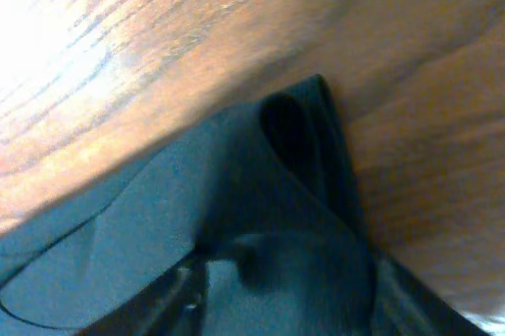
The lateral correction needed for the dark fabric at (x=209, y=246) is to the left.
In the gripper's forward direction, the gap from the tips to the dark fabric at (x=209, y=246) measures 0.7 inches.
